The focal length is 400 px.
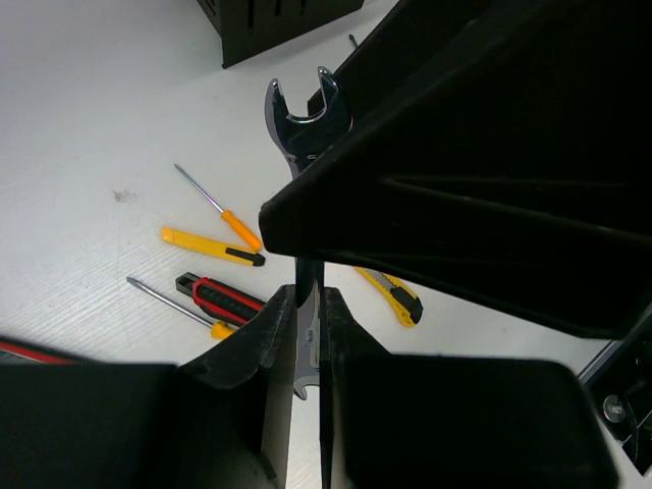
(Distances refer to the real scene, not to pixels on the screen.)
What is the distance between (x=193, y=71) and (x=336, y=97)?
35.8cm

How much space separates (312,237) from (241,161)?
1.116 ft

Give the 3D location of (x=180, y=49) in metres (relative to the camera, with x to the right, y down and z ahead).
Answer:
(-0.150, -0.214, 0.420)

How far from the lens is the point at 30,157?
37.2 centimetres

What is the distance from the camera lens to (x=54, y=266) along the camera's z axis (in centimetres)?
35.9

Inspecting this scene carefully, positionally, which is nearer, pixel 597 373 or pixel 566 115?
pixel 566 115

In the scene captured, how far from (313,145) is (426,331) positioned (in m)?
0.34

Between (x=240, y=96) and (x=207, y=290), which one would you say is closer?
(x=207, y=290)

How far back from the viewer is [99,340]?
35.5 centimetres

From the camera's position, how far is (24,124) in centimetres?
37.6

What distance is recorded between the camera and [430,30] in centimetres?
12.1

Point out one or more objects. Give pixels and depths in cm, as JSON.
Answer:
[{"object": "black container", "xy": [275, 20], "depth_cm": 40.1}, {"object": "silver wrench", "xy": [314, 134], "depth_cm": 12.0}]

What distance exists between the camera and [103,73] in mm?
399

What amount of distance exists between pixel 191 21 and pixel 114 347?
346 mm

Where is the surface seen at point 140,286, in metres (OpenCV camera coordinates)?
(-0.169, 0.033, 0.368)

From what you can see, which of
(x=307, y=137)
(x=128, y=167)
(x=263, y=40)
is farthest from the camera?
(x=263, y=40)

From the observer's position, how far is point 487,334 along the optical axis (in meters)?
0.43

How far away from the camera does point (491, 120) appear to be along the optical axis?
6.6cm
